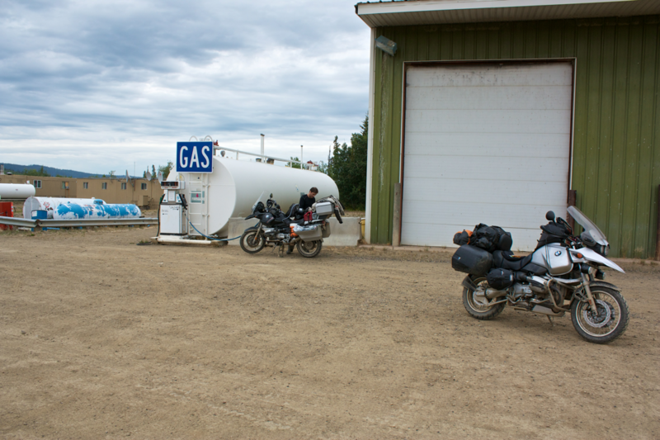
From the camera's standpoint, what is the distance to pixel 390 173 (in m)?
12.5

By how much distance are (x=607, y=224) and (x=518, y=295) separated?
758 centimetres

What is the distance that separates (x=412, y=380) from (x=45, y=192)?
5018cm

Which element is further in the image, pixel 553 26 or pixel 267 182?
pixel 267 182

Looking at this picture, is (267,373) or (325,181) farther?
(325,181)

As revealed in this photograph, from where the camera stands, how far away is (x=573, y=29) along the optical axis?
11477 millimetres

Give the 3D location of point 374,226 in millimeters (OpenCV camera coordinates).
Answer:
(1159, 173, 12641)

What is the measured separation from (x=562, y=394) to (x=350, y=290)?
12.9ft

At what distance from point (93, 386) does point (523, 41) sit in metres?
11.8

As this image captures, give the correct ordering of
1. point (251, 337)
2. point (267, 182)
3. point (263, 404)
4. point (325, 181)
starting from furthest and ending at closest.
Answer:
point (325, 181) → point (267, 182) → point (251, 337) → point (263, 404)

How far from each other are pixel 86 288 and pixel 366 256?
6068 millimetres

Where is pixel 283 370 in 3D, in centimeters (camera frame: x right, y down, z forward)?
(-39, 126, 403)

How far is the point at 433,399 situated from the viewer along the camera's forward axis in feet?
11.5

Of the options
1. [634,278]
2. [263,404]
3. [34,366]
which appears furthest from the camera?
[634,278]

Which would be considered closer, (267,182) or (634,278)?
(634,278)

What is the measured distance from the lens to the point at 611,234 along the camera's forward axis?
37.5ft

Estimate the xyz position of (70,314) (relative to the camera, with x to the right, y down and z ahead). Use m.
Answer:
(-3.02, 1.10, 5.60)

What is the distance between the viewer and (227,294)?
685 cm

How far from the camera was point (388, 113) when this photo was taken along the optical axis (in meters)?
12.5

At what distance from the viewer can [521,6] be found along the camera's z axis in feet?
35.3

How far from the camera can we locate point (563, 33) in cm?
1152

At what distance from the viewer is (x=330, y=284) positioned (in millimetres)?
7691

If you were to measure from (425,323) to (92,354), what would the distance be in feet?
11.3
